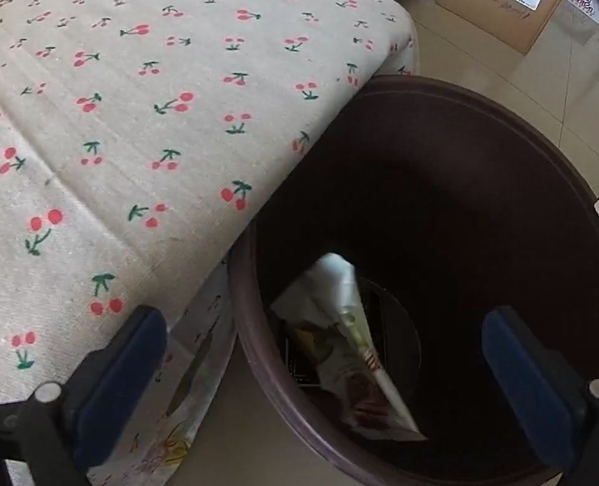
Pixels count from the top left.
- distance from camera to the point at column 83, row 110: 5.5 in.
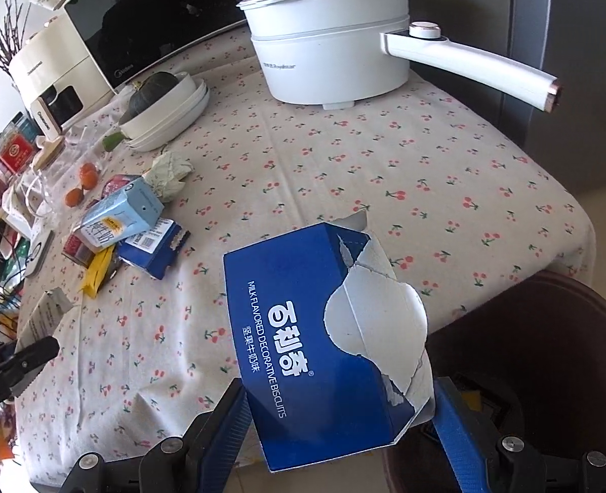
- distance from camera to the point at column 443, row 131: 12.7 in.
